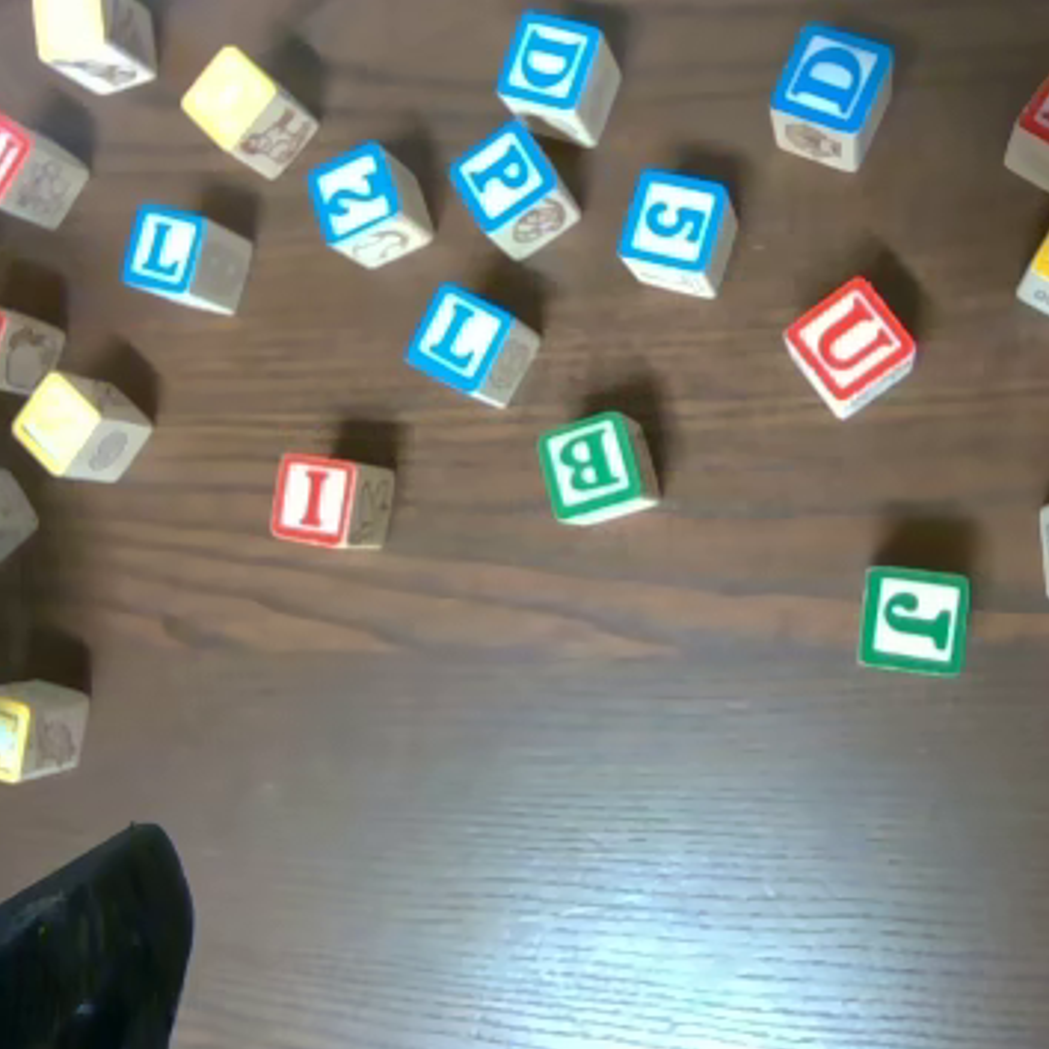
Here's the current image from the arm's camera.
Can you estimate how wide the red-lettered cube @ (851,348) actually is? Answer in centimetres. 3.2
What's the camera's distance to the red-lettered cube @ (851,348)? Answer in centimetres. 29.6
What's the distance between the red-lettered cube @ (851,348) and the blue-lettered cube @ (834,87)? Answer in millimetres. 83
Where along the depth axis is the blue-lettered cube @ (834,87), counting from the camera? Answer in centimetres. 30.0
